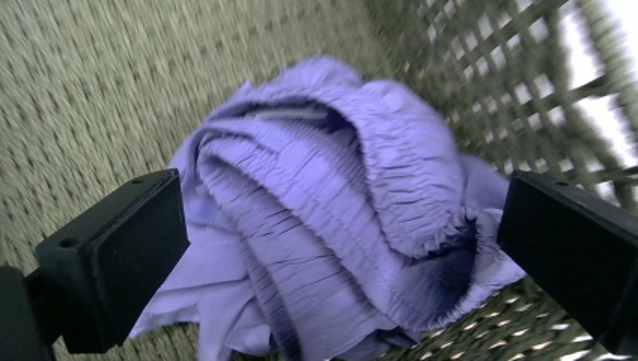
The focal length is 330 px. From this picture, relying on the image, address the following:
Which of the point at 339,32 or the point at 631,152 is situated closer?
the point at 631,152

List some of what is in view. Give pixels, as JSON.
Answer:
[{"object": "crumpled lilac garment", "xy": [339, 218]}]

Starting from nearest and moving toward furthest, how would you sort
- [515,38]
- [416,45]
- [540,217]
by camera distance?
[540,217] < [515,38] < [416,45]

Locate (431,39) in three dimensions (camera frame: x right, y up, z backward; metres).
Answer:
(0.053, 0.067, -0.155)

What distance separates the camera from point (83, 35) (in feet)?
0.620

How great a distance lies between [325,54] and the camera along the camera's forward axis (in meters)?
0.197

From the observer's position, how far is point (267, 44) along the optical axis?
0.195 m

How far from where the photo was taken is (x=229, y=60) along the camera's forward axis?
7.63 inches

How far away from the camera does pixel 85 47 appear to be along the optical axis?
0.189 m

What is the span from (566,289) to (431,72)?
0.122m

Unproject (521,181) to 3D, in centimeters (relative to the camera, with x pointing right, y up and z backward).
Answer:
(5.2, 0.0, -8.4)

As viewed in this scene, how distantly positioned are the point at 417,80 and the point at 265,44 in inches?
3.61

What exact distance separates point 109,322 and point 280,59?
16.8 centimetres

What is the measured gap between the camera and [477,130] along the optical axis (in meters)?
0.149

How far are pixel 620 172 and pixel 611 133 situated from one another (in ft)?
0.040

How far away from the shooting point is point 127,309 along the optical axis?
2.65 inches

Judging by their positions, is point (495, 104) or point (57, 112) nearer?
point (495, 104)

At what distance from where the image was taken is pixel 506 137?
0.134 metres
